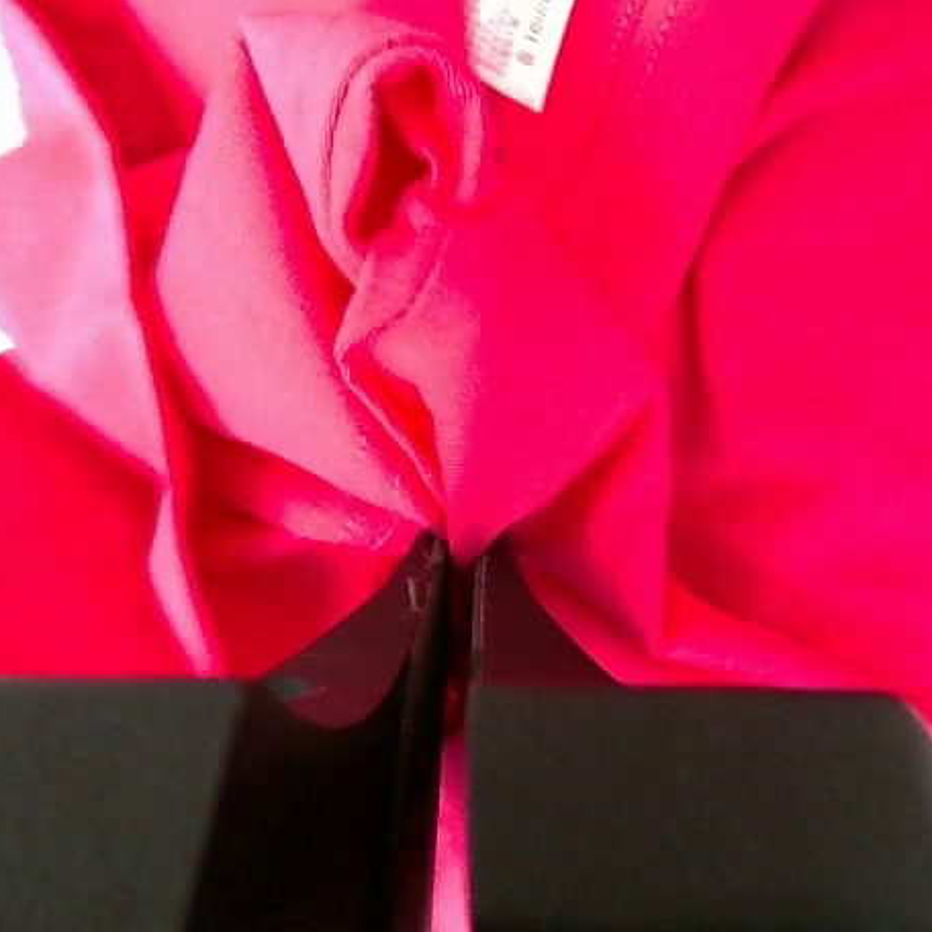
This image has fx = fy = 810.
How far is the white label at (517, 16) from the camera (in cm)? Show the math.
True span: about 1.4 cm
Endpoints: (473, 1), (562, 31)
Span in pixels = sqrt((562 - 473)^2 + (31 - 1)^2) = 94 px
Depth = focal length * true span / span in pixels = 810 * 1.4 / 94 = 12.1 cm
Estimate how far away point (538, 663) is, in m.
0.084
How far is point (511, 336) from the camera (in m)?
0.121
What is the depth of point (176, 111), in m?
0.147
